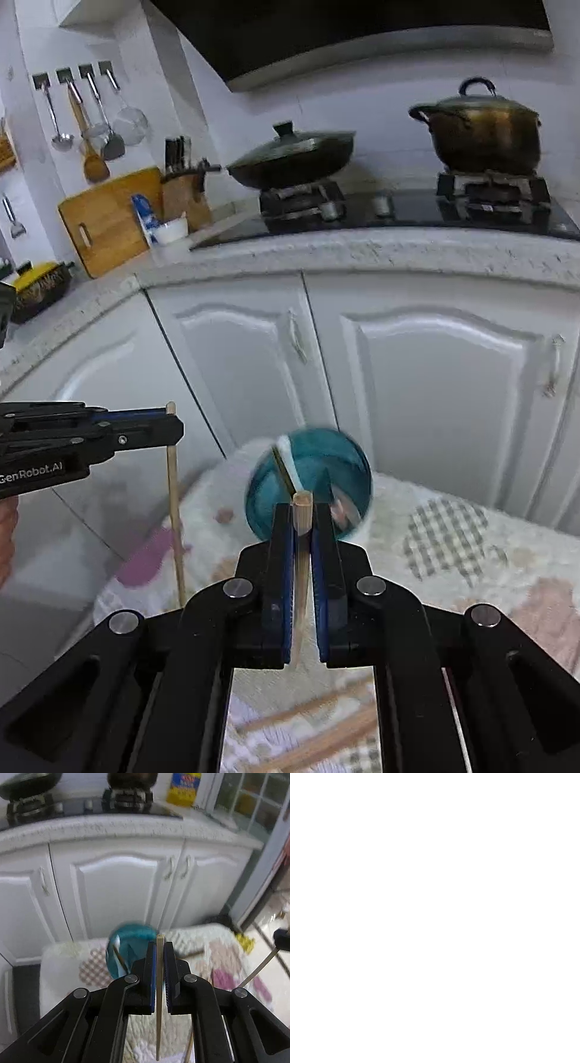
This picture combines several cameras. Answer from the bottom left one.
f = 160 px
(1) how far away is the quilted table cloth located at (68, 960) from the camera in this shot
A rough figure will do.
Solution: 37 centimetres.
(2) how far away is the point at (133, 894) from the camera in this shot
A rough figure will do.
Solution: 63 centimetres.
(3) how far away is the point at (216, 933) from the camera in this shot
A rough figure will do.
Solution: 50 centimetres.
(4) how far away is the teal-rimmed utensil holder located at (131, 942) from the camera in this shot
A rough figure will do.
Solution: 32 centimetres.
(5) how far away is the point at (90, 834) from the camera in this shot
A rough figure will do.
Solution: 37 centimetres.
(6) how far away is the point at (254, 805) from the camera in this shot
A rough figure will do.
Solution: 58 centimetres.
